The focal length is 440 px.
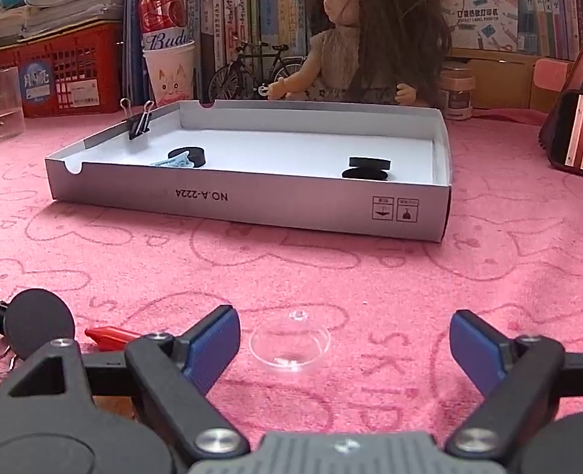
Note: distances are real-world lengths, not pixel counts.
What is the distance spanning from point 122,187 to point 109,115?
0.427 metres

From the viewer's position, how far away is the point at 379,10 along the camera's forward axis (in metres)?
0.434

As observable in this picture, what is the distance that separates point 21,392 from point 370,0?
0.489m

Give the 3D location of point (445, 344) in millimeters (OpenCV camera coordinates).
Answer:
(64, 46, 175)

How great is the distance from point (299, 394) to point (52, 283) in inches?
6.11

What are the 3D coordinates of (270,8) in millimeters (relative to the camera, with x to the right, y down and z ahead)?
(-40, -347, 614)

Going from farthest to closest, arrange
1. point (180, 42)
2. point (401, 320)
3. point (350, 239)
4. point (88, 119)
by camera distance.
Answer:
point (88, 119) → point (180, 42) → point (350, 239) → point (401, 320)

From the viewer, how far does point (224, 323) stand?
0.406ft

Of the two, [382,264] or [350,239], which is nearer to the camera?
[382,264]

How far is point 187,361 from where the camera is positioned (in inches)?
3.91

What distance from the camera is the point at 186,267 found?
239 millimetres

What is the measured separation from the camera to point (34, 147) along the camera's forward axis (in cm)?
49.2

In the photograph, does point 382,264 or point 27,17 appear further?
point 27,17

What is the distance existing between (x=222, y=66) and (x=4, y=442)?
666mm

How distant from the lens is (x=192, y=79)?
0.613 meters

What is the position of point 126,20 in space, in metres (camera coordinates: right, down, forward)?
(-0.277, -0.340, 0.621)

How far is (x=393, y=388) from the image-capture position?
0.518ft

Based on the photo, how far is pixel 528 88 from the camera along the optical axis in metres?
0.522

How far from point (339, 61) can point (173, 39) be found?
23.6 centimetres

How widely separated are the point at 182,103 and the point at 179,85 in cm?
11.5

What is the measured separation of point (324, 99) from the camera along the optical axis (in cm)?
54.6

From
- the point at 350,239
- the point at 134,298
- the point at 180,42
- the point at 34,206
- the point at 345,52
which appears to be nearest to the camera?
the point at 134,298

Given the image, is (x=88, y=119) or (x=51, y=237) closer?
(x=51, y=237)
